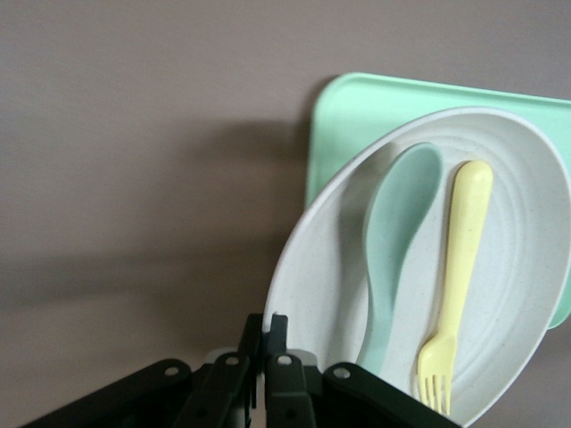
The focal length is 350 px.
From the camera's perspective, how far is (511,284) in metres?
0.218

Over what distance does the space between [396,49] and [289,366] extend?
0.248 m

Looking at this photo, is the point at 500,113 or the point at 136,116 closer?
the point at 500,113

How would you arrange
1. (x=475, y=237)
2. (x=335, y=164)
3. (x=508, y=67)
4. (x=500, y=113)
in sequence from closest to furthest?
1. (x=500, y=113)
2. (x=475, y=237)
3. (x=335, y=164)
4. (x=508, y=67)

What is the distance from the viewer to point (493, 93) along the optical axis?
29.9 centimetres

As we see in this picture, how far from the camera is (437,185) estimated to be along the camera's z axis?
0.156 meters

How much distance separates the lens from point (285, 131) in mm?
250

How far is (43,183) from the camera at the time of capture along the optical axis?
20.5 cm

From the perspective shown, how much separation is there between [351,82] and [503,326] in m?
0.197

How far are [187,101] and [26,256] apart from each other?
13.9 centimetres

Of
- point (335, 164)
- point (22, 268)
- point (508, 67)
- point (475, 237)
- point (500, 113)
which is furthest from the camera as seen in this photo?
point (508, 67)

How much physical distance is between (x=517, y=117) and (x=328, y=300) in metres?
0.121

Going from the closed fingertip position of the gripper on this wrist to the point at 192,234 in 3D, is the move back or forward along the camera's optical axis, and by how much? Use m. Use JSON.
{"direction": "forward", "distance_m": 0.080}

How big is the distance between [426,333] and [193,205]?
171 millimetres

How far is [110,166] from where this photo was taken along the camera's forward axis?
21.6 centimetres

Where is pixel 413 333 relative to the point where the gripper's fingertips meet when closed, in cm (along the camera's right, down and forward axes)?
(8.4, 0.6, 3.9)

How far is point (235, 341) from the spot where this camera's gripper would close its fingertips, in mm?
123

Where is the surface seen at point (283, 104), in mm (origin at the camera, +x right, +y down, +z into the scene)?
(-4, -80, 245)

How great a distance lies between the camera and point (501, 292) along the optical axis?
0.219 metres

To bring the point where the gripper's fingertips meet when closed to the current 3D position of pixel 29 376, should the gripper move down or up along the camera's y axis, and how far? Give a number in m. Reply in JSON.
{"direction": "down", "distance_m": 0.044}

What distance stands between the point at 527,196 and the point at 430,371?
11.7cm

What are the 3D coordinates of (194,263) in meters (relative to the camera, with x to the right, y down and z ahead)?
(-0.068, 0.033, 0.250)

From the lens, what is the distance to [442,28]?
0.276 meters

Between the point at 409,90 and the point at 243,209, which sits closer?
the point at 243,209

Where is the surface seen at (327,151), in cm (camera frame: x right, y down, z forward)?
(3.0, -5.0, 26.2)

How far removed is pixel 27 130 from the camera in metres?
0.196
